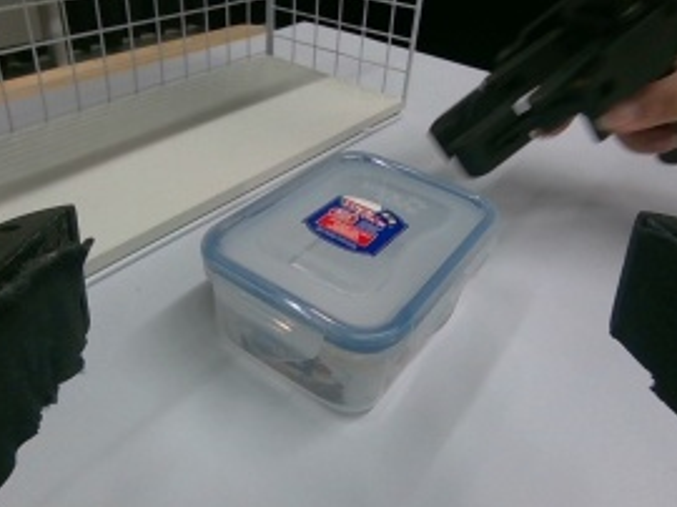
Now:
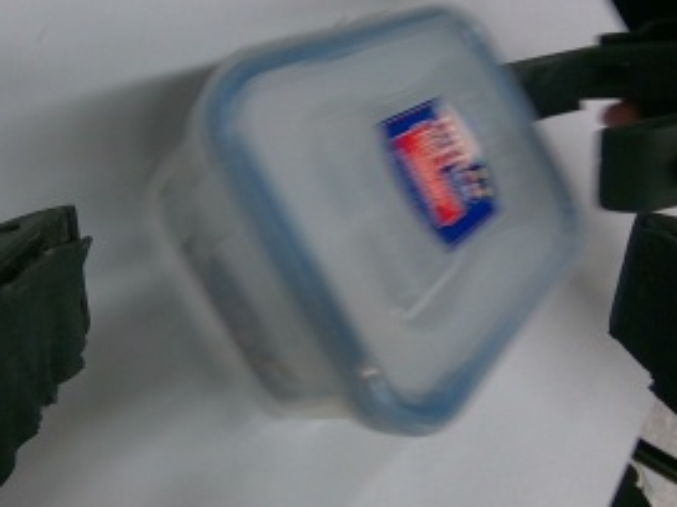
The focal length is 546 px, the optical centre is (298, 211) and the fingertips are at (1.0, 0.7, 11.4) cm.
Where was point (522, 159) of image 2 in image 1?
[426, 194]
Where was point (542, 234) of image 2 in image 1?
[462, 223]
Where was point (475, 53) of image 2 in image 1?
[362, 165]
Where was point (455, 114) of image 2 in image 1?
[352, 198]
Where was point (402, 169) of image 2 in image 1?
[324, 234]
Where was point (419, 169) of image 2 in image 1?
[336, 229]
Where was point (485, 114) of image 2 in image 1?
[379, 189]
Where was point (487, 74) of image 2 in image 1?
[375, 170]
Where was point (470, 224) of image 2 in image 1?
[386, 239]
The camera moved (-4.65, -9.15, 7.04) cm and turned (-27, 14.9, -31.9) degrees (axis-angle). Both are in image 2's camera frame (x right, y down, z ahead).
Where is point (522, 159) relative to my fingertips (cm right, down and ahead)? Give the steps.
In image 1: (426, 194)
Lens distortion: small
With the camera's turn undone = (426, 194) rotated by (27, -14.9, 31.9) degrees = (356, -30)
Shift in y = -30 - 159 = -189 px
Pixels from centre = -30 - 211 = -241 px
Depth = (focal length * move down - pixels from centre * move ahead) / shift = (546 * (-9.15) - (-241) * 7.04) / (-189) = (-4995.9 - (-1696.64)) / (-189) = -3299.26 / (-189) = 17.5 cm
Right of the camera = (x - centre x) * depth / focal length = (522 - 298) * 17.5 / 546 = 7.2 cm
Down from the camera = (y - centre y) * depth / focal length = (159 - 211) * 17.5 / 546 = -1.7 cm
Offset = (right, down, depth) - fingertips = (7.2, -1.7, 17.5) - (1.0, 0.7, 11.4) = (6.2, -2.4, 6.1) cm
Between the fingers? no
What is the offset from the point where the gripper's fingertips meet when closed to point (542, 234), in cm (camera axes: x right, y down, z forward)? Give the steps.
In image 1: (462, 223)
Lens distortion: small
With the camera's turn undone = (462, 223) rotated by (27, -14.9, 31.9) degrees = (367, 19)
Shift in y = 19 - 234 = -215 px
Pixels from centre = 19 - 211 = -192 px
Depth = (focal length * move down - pixels from centre * move ahead) / shift = (546 * (-9.15) - (-192) * 7.04) / (-215) = (-4995.9 - (-1351.68)) / (-215) = -3644.22 / (-215) = 16.9 cm
Right of the camera = (x - centre x) * depth / focal length = (542 - 298) * 16.9 / 546 = 7.6 cm
Down from the camera = (y - centre y) * depth / focal length = (234 - 211) * 16.9 / 546 = 0.7 cm
Offset = (right, down, depth) - fingertips = (7.6, 0.7, 16.9) - (1.0, 0.7, 11.4) = (6.6, 0.0, 5.5) cm
Between the fingers? no
